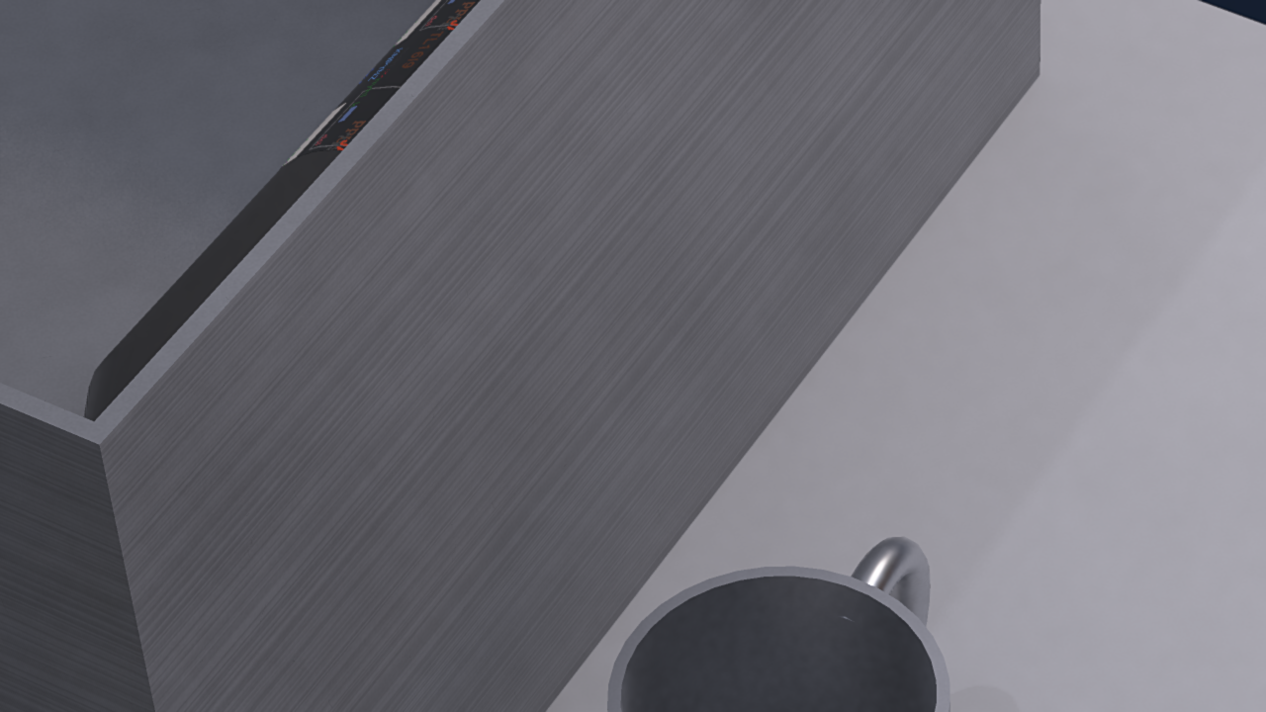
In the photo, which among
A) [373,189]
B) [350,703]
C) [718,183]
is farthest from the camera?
[718,183]

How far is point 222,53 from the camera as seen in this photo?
4.154 feet

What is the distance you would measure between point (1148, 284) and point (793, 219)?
0.380 feet

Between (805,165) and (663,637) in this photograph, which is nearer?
(663,637)

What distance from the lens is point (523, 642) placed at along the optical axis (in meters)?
1.06

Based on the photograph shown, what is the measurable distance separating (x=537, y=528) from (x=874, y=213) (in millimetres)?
169

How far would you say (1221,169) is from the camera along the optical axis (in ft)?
3.98

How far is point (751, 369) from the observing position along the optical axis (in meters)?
1.13

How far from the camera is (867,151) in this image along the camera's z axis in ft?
3.77

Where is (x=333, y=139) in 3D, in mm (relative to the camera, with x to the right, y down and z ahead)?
(-76, -55, 1113)

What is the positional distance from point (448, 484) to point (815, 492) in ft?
0.54

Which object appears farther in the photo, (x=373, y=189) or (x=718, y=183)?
(x=718, y=183)

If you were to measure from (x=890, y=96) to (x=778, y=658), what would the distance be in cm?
18.7

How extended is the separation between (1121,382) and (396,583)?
250 mm

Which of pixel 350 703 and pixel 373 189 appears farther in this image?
pixel 350 703

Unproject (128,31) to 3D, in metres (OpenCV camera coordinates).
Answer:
(-0.146, -0.094, 1.276)

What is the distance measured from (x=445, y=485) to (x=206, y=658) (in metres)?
0.09

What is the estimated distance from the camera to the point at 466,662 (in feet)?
3.40

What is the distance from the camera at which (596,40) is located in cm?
98.7

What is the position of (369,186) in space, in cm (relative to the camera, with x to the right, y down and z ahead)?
(-5.5, -3.5, 91.6)

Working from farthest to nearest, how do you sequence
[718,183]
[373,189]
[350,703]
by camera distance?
[718,183]
[350,703]
[373,189]

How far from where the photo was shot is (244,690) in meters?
0.94

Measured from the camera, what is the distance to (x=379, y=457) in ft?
3.15
